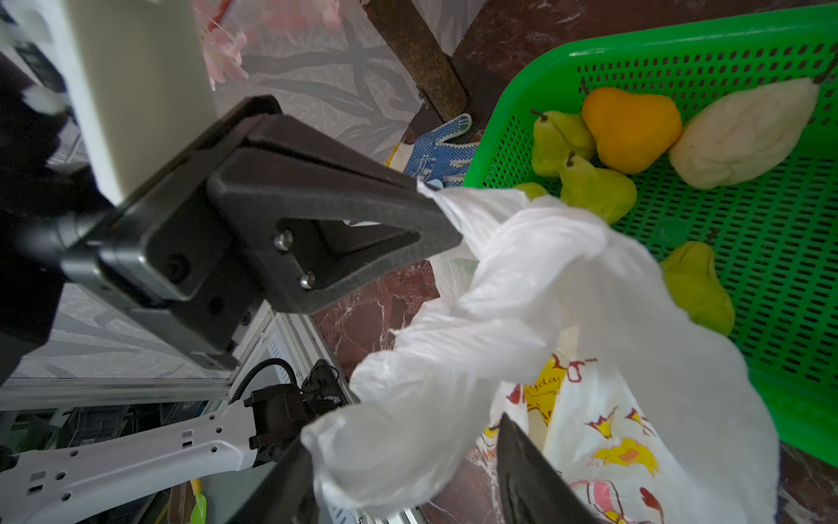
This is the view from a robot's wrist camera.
From the hand's current position, the white bag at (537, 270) is to the right.
In the pointing direction, the distance still to close between the jaws and the white bag is 0.7 cm.
